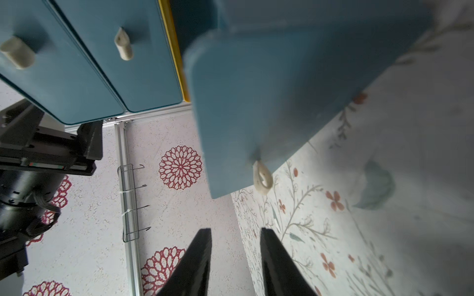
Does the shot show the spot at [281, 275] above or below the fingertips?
below
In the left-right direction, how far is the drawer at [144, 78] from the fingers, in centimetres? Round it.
11 to the left
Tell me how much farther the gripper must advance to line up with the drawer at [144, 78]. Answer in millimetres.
139
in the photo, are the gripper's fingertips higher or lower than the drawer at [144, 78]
lower
